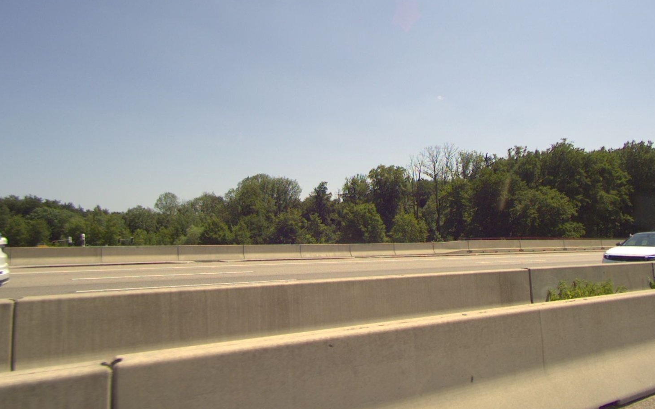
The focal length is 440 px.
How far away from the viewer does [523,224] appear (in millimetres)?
79680

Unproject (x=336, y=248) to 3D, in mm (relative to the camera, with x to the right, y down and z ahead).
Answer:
(572, 2644, 27424)

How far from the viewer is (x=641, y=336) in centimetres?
418

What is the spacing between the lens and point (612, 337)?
3935mm

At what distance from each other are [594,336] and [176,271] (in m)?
13.7

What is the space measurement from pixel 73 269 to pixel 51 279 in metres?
0.37

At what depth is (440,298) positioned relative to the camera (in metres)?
5.37

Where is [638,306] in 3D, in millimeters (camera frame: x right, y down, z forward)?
(2972, 936, 4220)

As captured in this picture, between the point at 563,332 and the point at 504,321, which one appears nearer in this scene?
the point at 504,321

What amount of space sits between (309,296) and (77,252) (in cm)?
580

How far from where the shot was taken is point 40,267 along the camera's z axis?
789cm

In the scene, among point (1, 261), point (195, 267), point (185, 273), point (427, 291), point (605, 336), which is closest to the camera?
point (605, 336)

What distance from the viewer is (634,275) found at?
777 centimetres

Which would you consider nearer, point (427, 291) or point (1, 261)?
point (427, 291)

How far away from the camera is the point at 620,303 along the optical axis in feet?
13.4

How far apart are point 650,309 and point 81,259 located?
8.93 metres

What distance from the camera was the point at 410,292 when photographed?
5140mm

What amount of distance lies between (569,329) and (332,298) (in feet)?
7.15

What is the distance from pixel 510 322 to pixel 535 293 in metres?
3.49

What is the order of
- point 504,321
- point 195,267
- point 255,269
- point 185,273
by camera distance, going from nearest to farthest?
point 504,321 → point 185,273 → point 255,269 → point 195,267

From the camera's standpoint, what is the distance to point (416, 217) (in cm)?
7583

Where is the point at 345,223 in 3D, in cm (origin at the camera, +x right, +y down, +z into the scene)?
(316, 328, 7901)
